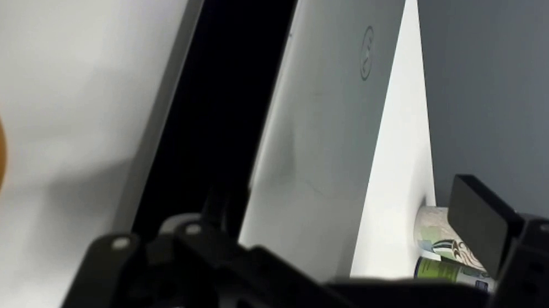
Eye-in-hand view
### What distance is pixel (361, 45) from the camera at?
About 27.6 cm.

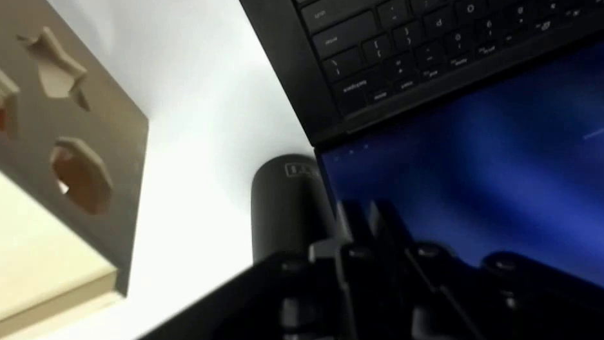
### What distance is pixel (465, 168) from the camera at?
About 28.9 cm.

